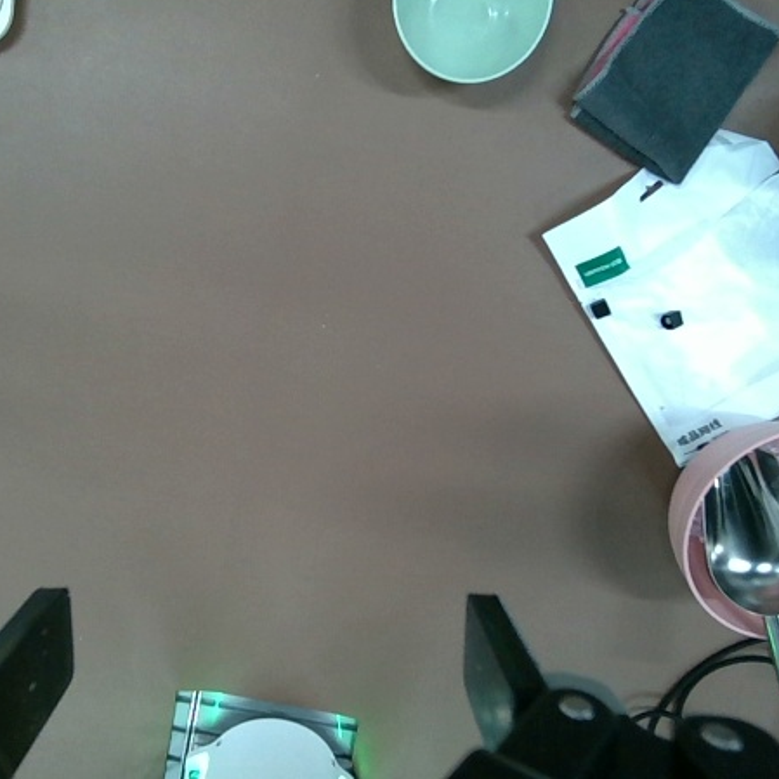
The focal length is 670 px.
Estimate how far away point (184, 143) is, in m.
0.58
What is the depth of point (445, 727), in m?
0.72
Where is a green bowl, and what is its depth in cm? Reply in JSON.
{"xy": [471, 6], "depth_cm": 54.0}
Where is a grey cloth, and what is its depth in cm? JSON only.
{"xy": [674, 77], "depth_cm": 54.4}
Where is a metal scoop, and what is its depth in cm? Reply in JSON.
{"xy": [767, 557], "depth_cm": 58.5}
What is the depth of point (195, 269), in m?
0.60
